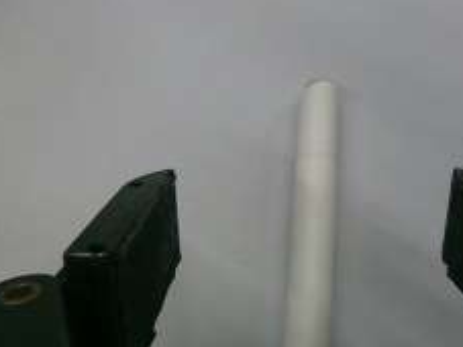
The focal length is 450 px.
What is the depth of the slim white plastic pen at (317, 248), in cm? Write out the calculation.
True size ≈ 1.3 cm
Endpoints: (291, 247), (333, 249)
Apparent size = sqrt((333 - 291)^2 + (249 - 247)^2) = 42 px
Depth = focal length * true size / apparent size = 450 * 1.3 / 42 = 13.9 cm
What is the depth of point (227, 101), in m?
0.16
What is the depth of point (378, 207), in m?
0.14
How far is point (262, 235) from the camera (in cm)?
14.0
